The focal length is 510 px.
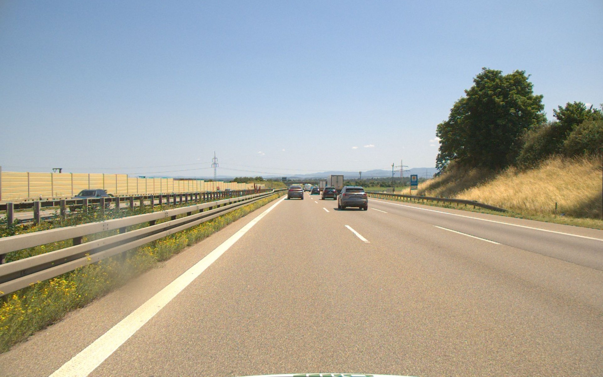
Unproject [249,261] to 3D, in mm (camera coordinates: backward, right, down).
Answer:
(-10417, -1165, 1486)

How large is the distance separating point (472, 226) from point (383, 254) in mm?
10192

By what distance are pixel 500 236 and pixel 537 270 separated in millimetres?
7111

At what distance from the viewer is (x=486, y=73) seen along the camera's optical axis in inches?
2233

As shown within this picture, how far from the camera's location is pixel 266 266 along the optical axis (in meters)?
9.70

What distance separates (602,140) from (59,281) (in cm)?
4182

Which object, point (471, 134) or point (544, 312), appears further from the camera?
point (471, 134)

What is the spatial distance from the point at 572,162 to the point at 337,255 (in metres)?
35.7

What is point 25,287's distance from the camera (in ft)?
18.1

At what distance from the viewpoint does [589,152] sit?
130ft

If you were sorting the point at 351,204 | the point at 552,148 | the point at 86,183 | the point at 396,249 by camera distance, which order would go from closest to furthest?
the point at 396,249 → the point at 351,204 → the point at 552,148 → the point at 86,183

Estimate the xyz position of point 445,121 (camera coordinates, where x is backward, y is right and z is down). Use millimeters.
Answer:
(-66245, 18218, -7913)

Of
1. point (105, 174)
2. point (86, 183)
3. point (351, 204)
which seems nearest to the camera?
point (351, 204)

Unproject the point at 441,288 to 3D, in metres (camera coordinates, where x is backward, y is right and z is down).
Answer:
(-7.70, 2.05, 1.50)

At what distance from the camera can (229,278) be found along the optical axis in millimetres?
8360

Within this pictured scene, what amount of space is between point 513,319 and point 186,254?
7.37m

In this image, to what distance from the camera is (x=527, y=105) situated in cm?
5294

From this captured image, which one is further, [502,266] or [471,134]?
[471,134]

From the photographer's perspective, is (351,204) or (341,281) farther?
(351,204)

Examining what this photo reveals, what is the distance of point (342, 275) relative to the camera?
875 centimetres

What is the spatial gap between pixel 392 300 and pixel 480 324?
1408 millimetres

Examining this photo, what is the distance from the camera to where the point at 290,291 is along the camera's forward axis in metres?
7.42

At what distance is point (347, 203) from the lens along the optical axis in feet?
109
